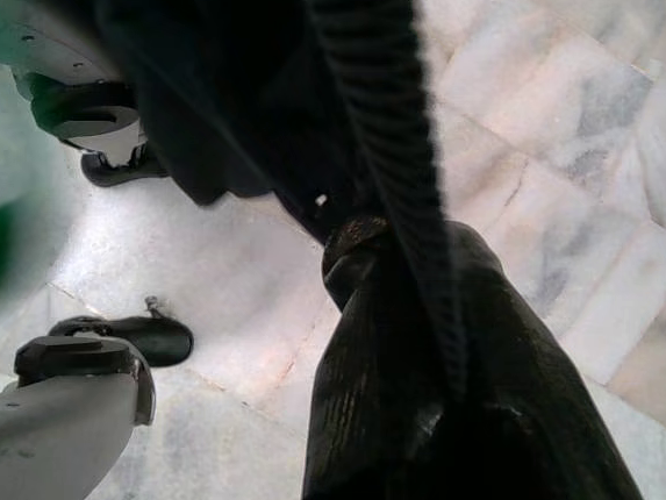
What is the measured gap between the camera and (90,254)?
0.67 meters

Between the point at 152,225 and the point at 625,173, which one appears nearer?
the point at 152,225

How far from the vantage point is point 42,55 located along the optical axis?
0.26 m

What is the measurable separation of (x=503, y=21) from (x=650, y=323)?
0.60 metres

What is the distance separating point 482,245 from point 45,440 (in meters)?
0.25

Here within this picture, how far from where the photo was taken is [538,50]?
0.82m

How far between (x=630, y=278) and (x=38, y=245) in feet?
3.13

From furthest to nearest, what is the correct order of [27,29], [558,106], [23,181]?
1. [558,106]
2. [23,181]
3. [27,29]

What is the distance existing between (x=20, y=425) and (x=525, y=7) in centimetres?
92.8

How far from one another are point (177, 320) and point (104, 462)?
39.1 centimetres

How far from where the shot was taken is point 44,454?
236 millimetres

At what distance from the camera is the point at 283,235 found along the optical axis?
0.72m

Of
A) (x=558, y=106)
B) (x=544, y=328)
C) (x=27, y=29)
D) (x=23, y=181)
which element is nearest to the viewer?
(x=544, y=328)

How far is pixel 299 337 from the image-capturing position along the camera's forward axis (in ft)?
2.36

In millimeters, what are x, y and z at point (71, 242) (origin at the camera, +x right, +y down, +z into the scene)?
(-368, -11, 667)

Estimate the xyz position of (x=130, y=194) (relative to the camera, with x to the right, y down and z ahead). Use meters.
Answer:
(-0.291, -0.079, 0.680)

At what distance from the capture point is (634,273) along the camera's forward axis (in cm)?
81.8

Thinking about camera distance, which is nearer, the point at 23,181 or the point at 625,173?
the point at 23,181

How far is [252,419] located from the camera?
691mm

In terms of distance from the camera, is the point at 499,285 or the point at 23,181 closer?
the point at 499,285

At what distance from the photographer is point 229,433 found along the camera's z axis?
26.95 inches

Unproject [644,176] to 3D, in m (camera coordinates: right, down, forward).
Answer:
(0.568, -0.134, 0.832)

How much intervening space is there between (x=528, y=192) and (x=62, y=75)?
71.3 centimetres
